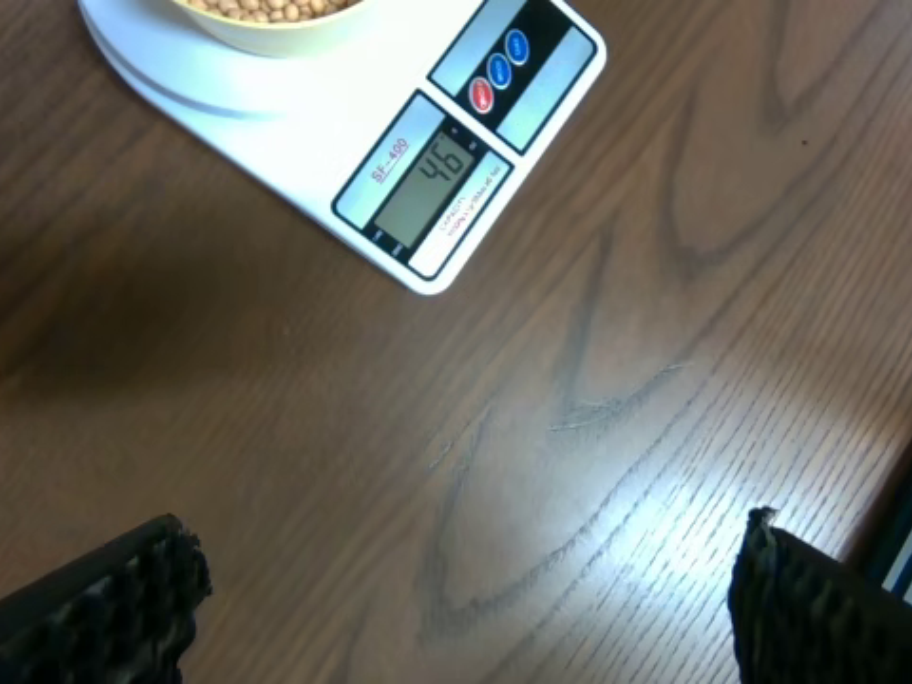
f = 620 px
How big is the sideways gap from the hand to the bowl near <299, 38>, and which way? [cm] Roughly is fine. Left by 6 cm
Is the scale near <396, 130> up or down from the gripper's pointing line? Up
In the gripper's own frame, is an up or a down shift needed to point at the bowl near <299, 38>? Up
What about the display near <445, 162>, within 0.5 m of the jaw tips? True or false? True
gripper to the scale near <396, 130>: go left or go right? Left
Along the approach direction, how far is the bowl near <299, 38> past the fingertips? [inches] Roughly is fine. Approximately 7 in
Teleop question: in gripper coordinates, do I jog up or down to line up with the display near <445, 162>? Up
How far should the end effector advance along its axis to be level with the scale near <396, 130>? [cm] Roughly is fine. Approximately 21 cm
